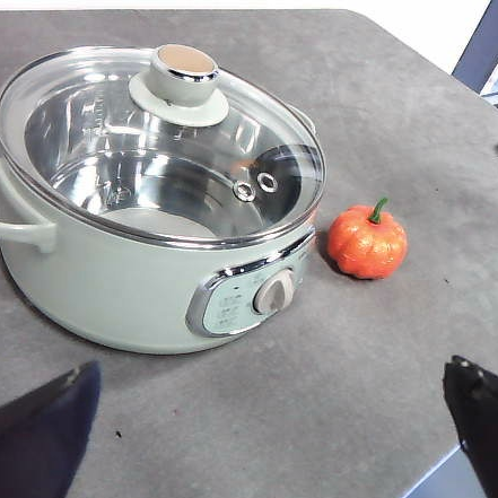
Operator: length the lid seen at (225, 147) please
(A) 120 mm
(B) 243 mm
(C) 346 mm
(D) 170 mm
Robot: (B) 243 mm
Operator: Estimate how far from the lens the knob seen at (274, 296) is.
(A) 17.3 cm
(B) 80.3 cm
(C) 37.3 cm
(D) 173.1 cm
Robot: (C) 37.3 cm
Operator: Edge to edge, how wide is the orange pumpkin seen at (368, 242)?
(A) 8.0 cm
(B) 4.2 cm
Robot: (A) 8.0 cm
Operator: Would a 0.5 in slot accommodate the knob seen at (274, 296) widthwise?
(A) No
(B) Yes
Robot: (A) No
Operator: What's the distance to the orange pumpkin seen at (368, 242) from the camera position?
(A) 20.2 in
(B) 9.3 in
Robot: (A) 20.2 in
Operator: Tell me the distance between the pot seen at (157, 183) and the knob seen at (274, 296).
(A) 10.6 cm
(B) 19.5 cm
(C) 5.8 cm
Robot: (B) 19.5 cm
